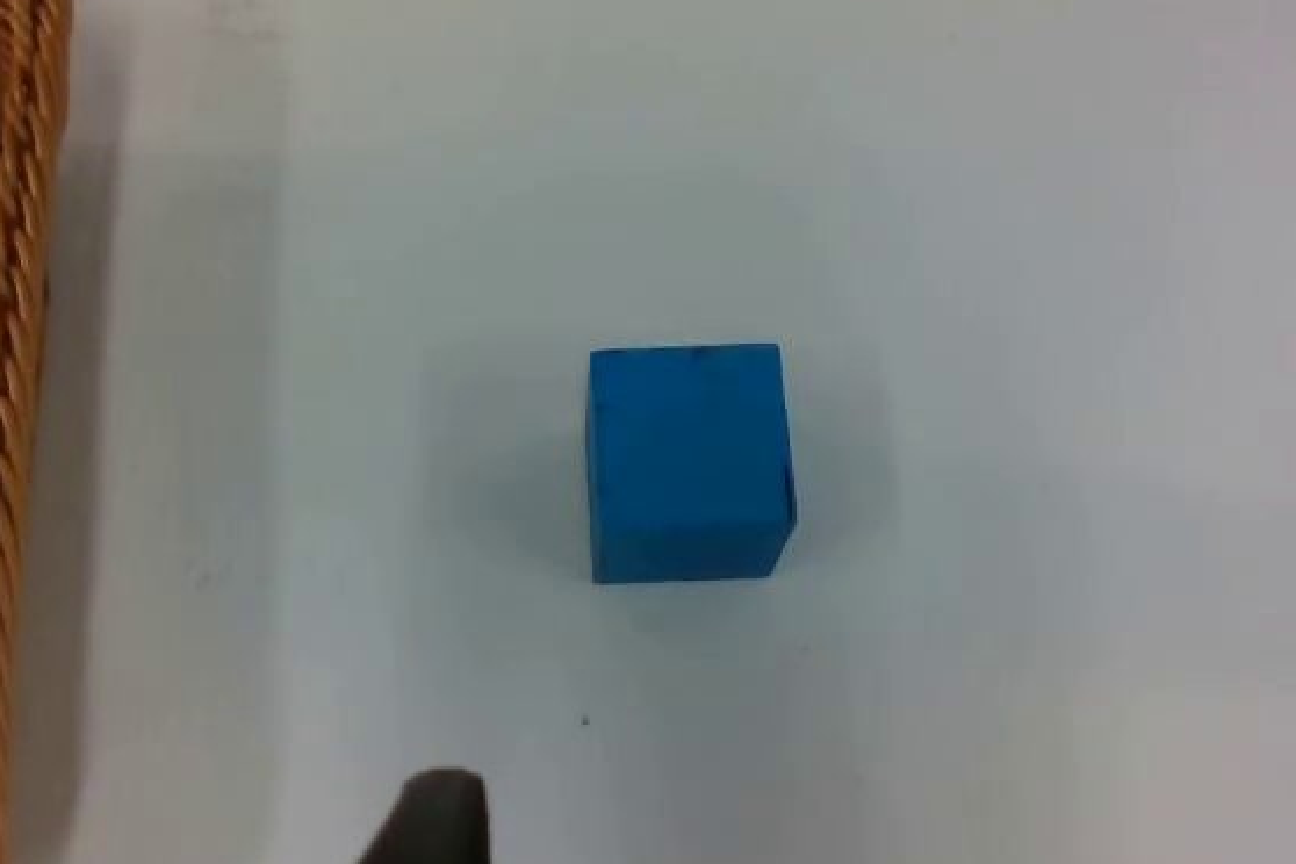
To grasp the blue cube, the gripper must open about 5.0 centimeters.
